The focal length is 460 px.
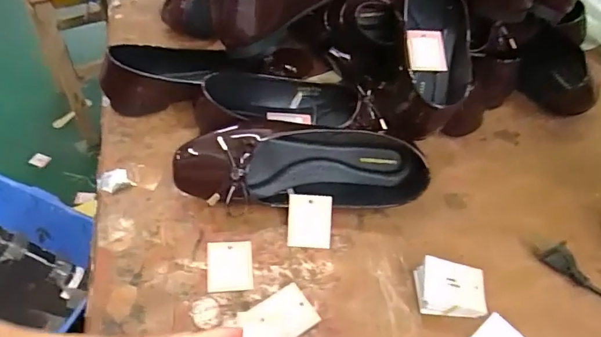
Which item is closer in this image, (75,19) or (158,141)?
(158,141)

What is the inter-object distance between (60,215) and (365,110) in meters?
0.870

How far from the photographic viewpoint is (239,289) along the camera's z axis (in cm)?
40.0

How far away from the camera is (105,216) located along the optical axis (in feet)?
1.435

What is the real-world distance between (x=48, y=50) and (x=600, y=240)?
1292 millimetres

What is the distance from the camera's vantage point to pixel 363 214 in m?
0.459

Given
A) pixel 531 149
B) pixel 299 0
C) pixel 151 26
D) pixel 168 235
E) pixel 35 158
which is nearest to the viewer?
pixel 168 235

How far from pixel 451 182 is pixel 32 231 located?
1033 millimetres

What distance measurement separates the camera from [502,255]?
44.6 centimetres

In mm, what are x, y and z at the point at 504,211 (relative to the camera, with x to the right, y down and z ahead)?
(216, 46, 480)

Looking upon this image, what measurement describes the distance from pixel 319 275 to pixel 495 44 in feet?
1.162

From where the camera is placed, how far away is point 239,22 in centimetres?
47.9

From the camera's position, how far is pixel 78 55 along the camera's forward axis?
69.45 inches

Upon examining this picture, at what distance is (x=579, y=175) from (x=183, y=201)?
441 mm

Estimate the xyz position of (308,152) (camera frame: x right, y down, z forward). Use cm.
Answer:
(0.8, -1.6, 46.1)

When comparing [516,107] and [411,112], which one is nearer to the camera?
[411,112]

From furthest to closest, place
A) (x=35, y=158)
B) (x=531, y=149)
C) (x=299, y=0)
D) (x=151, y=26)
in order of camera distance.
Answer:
(x=35, y=158), (x=151, y=26), (x=531, y=149), (x=299, y=0)

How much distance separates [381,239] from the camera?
445 millimetres

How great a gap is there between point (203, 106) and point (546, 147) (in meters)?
0.410

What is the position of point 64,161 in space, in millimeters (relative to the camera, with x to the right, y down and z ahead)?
(-702, -20, 1352)

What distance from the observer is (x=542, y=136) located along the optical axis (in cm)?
55.9

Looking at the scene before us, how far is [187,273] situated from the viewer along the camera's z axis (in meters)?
0.407
